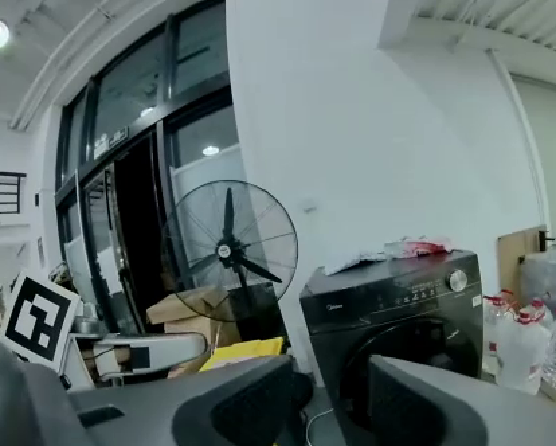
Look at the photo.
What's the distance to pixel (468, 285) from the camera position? 41.8 centimetres
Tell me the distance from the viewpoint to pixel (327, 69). 131.5 centimetres
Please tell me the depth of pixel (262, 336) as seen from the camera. 156.4 centimetres
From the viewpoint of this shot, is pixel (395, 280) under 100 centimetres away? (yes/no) yes
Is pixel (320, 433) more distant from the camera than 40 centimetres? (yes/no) yes
